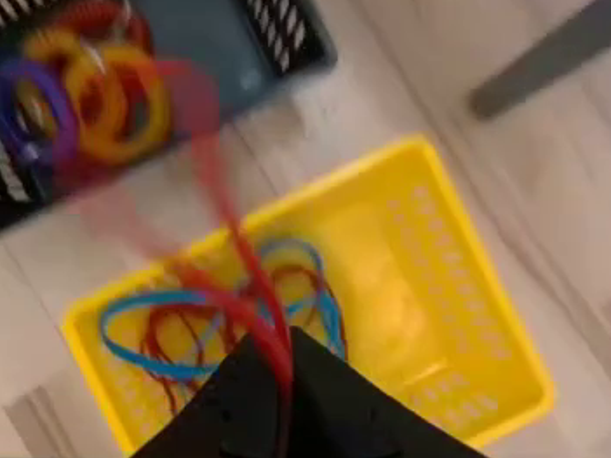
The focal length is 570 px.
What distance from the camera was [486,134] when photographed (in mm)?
282

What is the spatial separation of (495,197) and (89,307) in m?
0.191

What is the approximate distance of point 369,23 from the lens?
0.913 ft

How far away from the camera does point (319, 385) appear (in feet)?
0.256

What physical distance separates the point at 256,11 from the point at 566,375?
220mm

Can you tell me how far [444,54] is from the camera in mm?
281

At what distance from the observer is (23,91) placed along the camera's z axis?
9.37 inches

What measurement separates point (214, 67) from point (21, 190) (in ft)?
0.350

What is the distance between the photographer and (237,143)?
0.268m

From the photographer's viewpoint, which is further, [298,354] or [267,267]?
[267,267]

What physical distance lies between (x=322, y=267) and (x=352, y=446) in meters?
0.204

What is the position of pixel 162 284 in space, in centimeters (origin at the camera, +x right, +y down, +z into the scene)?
(-5.6, 2.2, 21.4)

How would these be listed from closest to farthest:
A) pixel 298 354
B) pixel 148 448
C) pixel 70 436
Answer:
pixel 148 448, pixel 298 354, pixel 70 436

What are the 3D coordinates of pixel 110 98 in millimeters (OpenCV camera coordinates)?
(-87, -58, 243)

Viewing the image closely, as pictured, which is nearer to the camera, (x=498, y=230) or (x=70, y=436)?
(x=70, y=436)

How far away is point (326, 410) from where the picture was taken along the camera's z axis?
7.1 centimetres

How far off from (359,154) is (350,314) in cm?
7.5

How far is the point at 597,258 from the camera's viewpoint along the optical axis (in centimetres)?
28.4

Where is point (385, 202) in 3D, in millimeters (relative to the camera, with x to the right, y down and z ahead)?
(35, -12, 264)

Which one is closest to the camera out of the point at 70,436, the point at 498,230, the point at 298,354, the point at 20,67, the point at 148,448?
the point at 148,448

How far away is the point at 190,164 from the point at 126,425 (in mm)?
122

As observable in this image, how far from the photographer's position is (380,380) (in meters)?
0.267

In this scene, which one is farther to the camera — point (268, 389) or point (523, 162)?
point (523, 162)
